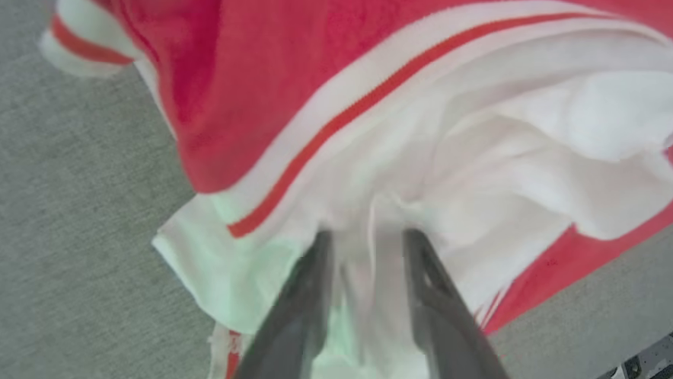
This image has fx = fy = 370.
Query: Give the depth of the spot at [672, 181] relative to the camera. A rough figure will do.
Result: approximately 14 centimetres
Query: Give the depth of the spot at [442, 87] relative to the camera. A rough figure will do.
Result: approximately 11 centimetres
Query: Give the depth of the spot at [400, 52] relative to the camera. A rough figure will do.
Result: approximately 11 centimetres
